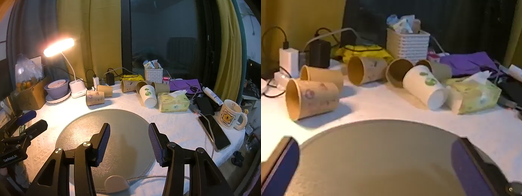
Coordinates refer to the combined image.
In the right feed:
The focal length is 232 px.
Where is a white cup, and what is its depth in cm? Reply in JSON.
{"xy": [425, 82], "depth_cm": 47.0}
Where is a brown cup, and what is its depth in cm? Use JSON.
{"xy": [312, 99], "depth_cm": 37.6}
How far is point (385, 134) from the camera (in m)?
0.377
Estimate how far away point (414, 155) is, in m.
0.330
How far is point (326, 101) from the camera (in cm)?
39.6
